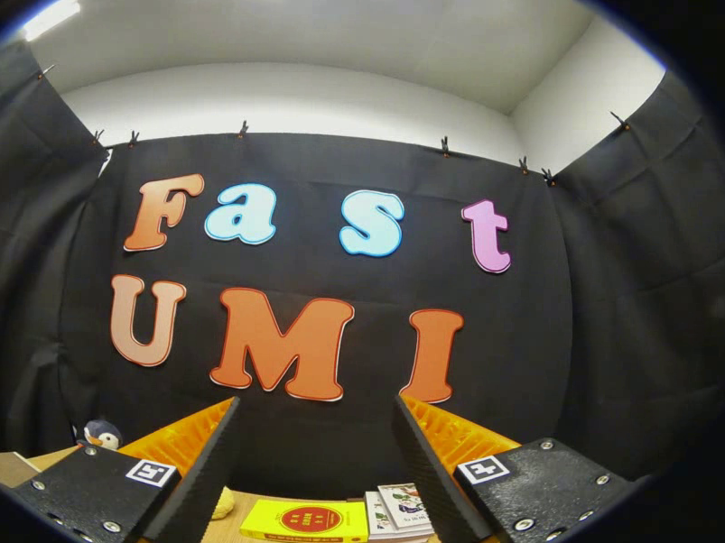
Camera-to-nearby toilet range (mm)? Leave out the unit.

not in the image

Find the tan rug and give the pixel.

not found

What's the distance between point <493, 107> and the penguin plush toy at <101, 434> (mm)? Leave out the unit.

3539

